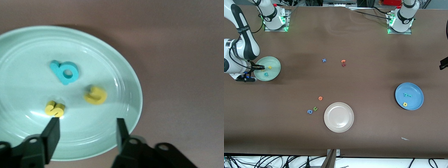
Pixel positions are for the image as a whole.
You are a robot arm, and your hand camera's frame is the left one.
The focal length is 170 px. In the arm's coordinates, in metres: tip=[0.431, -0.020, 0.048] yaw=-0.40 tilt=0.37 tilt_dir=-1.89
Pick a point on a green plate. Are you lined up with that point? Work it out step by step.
Green plate: at (13, 49)
Going straight down, the gripper lands at: (89, 97)
Error right in the image ≈ -0.076 m
Error up in the image ≈ 0.067 m
Image right, in the arm's axes = (cos(yaw), sin(yaw)) = (cos(-0.40), sin(-0.40)) = (0.921, -0.389)
Image up, in the arm's axes = (-sin(yaw), cos(yaw)) = (0.389, 0.921)
Move = error right · image right + error up · image up = -0.076 · (0.921, -0.389) + 0.067 · (0.389, 0.921) = (-0.044, 0.091) m
New position = tip + move = (0.431, -0.020) + (-0.044, 0.091) = (0.387, 0.071) m
Length of the move = √((-0.044)² + 0.091²) = 0.101 m
Lined up (within 0.02 m)? 0.101 ≥ 0.02, so no
